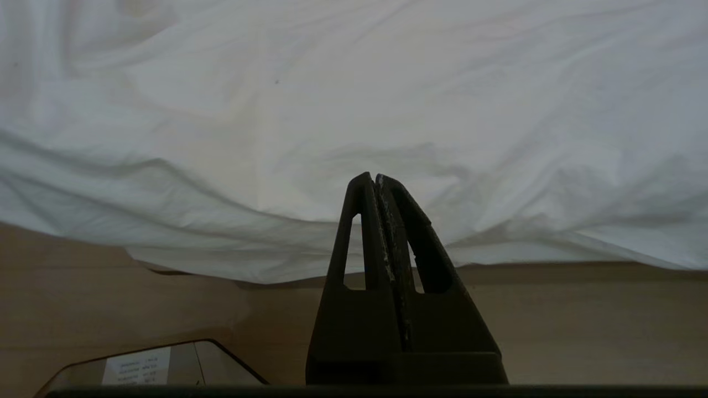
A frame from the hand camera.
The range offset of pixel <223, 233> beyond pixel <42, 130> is 10cm.
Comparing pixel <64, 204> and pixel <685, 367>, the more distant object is pixel <685, 367>.
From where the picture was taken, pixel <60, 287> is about 86cm away.
